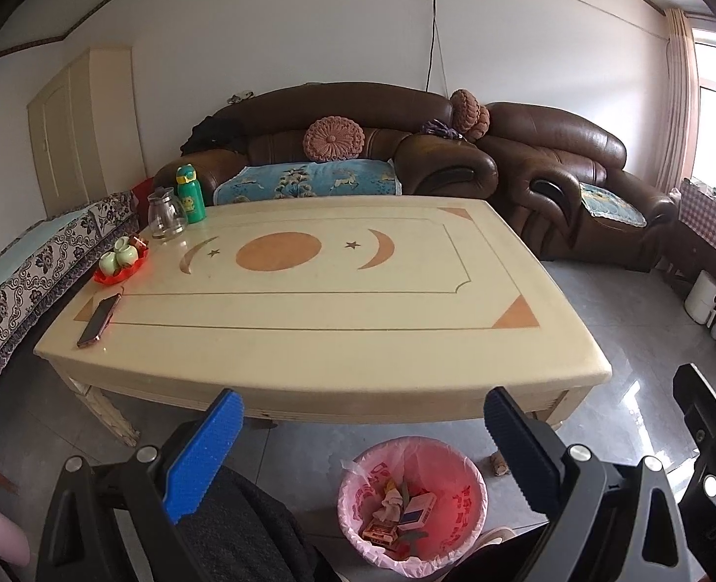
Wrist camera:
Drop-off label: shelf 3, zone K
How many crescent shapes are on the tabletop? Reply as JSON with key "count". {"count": 2}
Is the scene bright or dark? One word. Bright
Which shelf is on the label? The label says shelf 3.
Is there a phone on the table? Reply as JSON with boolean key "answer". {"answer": true}
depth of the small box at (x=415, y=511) 47.4 cm
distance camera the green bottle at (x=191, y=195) 85.6 cm
